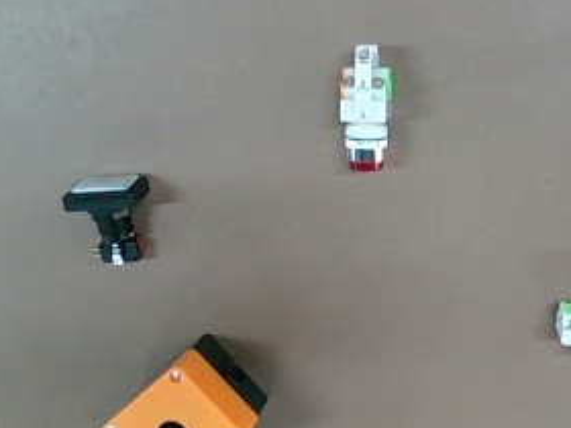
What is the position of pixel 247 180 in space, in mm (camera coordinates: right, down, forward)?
(-25, -24, 576)

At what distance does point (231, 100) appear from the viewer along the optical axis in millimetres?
565

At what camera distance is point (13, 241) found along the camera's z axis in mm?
629

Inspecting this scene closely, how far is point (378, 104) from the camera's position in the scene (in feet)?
1.675

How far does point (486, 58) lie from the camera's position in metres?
0.517

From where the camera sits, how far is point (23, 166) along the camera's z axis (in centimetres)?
61.3

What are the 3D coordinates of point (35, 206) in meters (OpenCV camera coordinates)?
(-0.179, -0.006, 0.618)

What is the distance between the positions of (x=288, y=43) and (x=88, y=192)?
17.1 cm

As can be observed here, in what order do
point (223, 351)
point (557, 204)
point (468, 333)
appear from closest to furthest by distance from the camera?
1. point (557, 204)
2. point (468, 333)
3. point (223, 351)

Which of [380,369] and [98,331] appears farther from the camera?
[98,331]

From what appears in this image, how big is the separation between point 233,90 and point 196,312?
6.64 inches

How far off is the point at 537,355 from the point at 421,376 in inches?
3.43

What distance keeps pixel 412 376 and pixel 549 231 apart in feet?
0.487

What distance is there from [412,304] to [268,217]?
0.122 metres

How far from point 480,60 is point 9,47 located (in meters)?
0.331

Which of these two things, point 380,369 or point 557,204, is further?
point 380,369

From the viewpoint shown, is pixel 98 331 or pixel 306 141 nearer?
pixel 306 141

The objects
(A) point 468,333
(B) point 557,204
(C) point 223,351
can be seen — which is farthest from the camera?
(C) point 223,351

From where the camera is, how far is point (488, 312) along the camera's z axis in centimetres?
55.8

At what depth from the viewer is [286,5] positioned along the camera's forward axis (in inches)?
21.30

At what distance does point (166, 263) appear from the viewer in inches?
23.85

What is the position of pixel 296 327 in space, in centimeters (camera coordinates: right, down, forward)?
(1.0, 8.3, 59.4)

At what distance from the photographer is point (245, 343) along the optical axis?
60.7 centimetres
